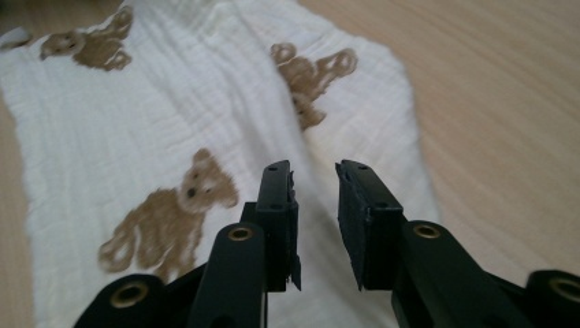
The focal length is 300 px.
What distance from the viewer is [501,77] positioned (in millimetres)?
187

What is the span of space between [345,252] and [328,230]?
0.013m

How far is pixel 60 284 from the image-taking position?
0.140m

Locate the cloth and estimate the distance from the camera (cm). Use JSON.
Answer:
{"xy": [138, 130], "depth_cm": 18.4}

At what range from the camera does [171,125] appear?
0.605ft

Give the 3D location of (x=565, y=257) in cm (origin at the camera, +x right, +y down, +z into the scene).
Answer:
(12.3, 4.2, 13.2)

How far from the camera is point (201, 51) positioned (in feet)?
0.716

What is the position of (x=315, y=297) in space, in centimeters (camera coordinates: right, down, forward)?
(1.1, 5.9, 13.0)

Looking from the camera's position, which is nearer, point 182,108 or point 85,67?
point 182,108

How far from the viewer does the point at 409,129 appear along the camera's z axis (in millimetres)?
172

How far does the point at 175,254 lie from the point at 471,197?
149 millimetres

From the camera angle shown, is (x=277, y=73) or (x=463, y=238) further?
(x=277, y=73)

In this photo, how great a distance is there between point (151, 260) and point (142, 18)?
20.3cm

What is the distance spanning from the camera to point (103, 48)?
0.748ft

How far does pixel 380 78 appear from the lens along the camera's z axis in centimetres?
19.3

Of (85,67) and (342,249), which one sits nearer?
(342,249)

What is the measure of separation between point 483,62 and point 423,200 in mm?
114

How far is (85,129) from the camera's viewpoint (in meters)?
0.188
